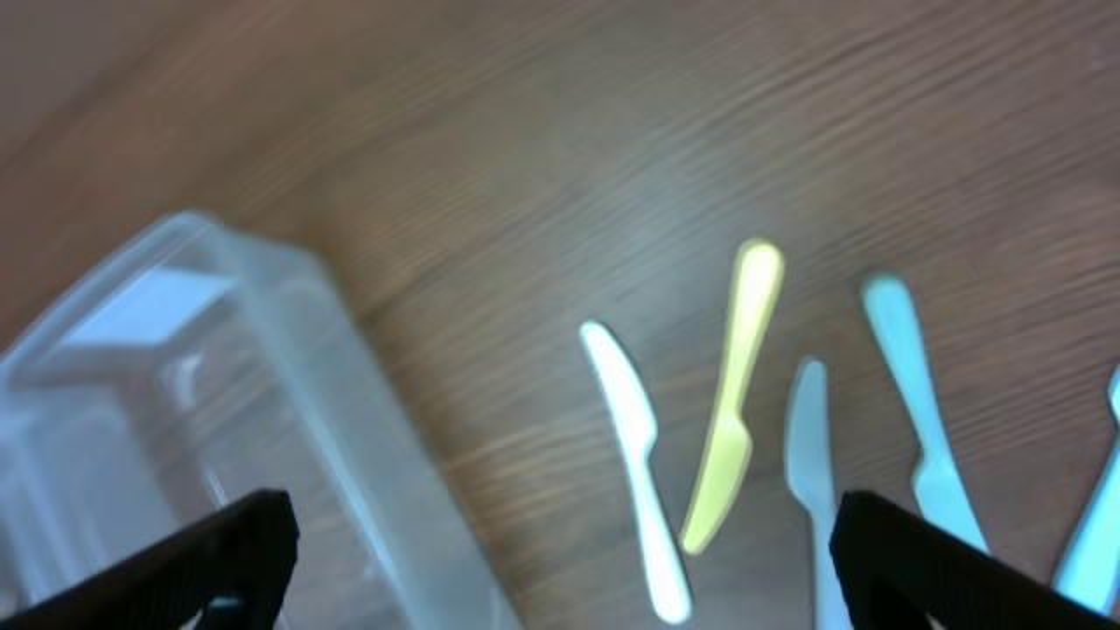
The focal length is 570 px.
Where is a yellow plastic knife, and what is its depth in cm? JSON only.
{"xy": [760, 265], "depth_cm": 31.5}
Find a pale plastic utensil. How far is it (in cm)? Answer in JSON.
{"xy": [893, 314], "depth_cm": 29.8}
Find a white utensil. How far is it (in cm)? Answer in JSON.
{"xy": [807, 413], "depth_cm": 30.8}
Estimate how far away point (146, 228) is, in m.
0.43
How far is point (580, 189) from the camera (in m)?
0.34
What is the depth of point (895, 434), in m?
0.30
